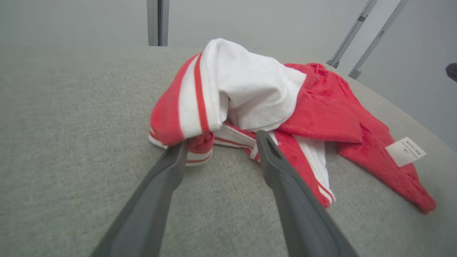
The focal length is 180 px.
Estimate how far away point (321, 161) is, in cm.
16.8
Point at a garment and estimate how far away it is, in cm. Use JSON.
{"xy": [237, 95], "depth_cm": 12.4}
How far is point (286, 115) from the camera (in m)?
0.149
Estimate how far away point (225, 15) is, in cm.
61.1
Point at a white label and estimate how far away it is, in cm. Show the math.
Position in the image: (405, 152)
Endpoints: (392, 158), (417, 145)
Span in the image = √((417 − 392)² + (158 − 145)²) = 28 px
Actual span ≈ 3.0 cm
Depth = focal length × actual span / span in the image = 180 × 3.0 / 28 = 19.3 cm
